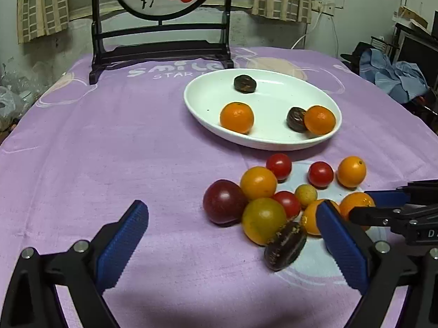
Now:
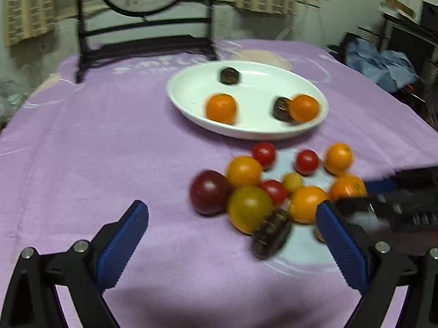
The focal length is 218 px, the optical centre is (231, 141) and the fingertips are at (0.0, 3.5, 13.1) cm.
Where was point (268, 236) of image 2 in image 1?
[282, 248]
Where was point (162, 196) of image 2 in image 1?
[176, 204]
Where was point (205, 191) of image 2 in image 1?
[220, 201]
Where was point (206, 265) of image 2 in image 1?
[216, 273]
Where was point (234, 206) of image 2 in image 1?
[249, 218]
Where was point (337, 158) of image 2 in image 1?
[350, 171]
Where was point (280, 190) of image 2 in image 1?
[293, 202]
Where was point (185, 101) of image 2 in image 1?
[201, 108]
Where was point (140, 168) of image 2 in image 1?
[154, 174]
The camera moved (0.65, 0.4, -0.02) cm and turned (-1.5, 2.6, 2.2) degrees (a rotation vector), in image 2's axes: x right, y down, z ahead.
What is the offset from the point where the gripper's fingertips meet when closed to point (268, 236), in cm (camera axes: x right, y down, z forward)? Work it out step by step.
Match in image 1: (282, 248)
Lens distortion: too large to triangulate
Depth: about 14.2 cm
Right of the camera: about 2.7 cm
Down from the camera: about 6.8 cm
Offset = (right, down, depth) - fingertips = (2.7, 6.8, 14.2) - (0.0, 3.5, 13.1) = (2.7, 3.3, 1.1) cm
Between the fingers? no
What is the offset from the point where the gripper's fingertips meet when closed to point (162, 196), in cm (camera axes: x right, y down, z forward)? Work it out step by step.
Match in image 1: (176, 204)
Lens distortion: small
Corrected for the turn = (176, 204) rotated by (1.5, -2.6, -2.2) degrees = (168, 201)
Parallax in x = 168 - 162 = 6 px, too small to triangulate
Depth: about 20.2 cm
Right of the camera: about -6.7 cm
Down from the camera: about 5.5 cm
Offset = (right, down, depth) - fingertips = (-6.7, 5.5, 20.2) - (0.0, 3.5, 13.1) = (-6.7, 2.0, 7.1) cm
Between the fingers? no
